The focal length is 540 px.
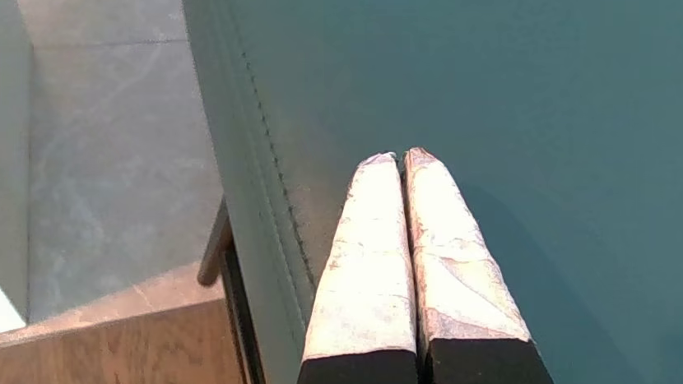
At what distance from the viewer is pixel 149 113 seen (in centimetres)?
102.5

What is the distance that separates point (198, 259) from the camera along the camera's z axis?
85.7cm

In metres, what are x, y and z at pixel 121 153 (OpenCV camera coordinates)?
(-0.393, -0.069, 0.959)

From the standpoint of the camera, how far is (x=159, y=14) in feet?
3.973

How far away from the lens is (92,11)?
117.8 centimetres

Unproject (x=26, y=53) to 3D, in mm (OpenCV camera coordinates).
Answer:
(-600, -265, 1025)

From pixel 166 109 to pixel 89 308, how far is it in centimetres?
42.4

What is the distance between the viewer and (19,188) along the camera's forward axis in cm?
82.1

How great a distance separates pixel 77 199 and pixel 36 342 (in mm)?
249

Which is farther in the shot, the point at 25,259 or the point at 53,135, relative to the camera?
the point at 53,135

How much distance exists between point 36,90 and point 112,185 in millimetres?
278

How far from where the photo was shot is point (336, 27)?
226mm

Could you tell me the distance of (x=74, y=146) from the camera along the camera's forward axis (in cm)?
94.8

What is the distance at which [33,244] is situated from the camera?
823 millimetres

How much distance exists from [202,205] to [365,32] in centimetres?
74.3

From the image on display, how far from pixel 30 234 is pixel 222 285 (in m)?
0.317

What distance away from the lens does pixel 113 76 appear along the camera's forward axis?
1.072 m

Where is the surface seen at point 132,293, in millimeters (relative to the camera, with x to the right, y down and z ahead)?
(-313, 152, 803)

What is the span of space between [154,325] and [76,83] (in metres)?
0.541
